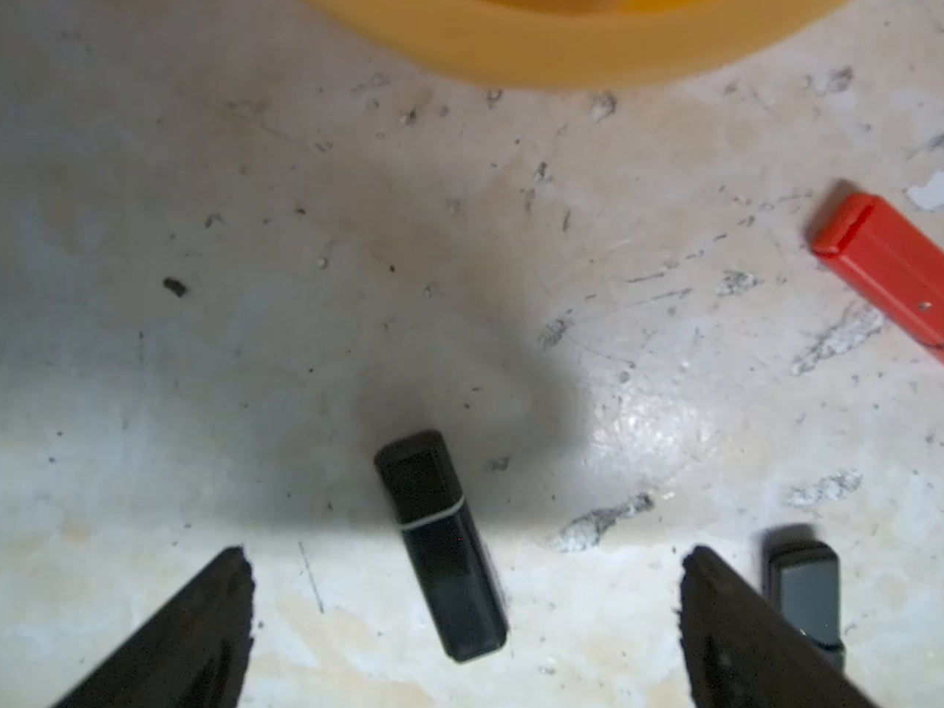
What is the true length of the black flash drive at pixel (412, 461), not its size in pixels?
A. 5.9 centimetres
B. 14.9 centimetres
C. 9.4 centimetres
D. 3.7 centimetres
A. 5.9 centimetres
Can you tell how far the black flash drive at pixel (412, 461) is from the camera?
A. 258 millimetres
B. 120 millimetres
B. 120 millimetres
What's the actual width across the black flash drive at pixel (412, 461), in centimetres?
1.7 centimetres.
